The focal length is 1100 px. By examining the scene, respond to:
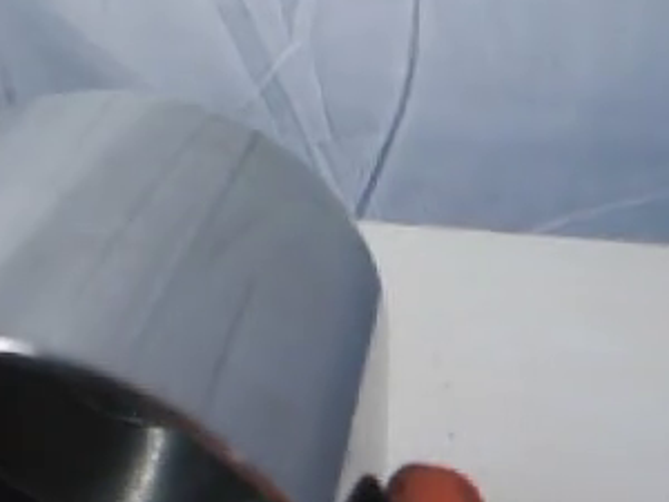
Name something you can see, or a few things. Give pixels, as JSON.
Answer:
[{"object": "mug", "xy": [128, 275]}]

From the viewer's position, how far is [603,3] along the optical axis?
0.570 meters

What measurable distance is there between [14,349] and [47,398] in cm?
7.7

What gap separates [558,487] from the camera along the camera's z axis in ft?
1.463

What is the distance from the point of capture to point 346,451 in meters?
0.105

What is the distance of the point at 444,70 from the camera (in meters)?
0.638

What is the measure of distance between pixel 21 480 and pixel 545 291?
1.332ft

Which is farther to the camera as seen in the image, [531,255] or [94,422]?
[531,255]

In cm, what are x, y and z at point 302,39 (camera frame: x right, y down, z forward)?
(-1.9, -12.8, 66.4)

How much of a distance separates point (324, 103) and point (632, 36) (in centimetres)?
20.1

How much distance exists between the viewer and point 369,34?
64.4 cm

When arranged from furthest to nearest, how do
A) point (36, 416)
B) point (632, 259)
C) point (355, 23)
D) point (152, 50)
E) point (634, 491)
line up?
point (152, 50) → point (355, 23) → point (632, 259) → point (634, 491) → point (36, 416)

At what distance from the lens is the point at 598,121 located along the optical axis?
617 mm

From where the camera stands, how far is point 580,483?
44.5cm

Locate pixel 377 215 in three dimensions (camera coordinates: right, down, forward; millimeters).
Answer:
(29, -24, 734)

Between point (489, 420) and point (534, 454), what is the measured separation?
0.090 ft

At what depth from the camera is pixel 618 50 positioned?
0.583 meters

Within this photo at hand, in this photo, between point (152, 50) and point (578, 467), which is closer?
point (578, 467)
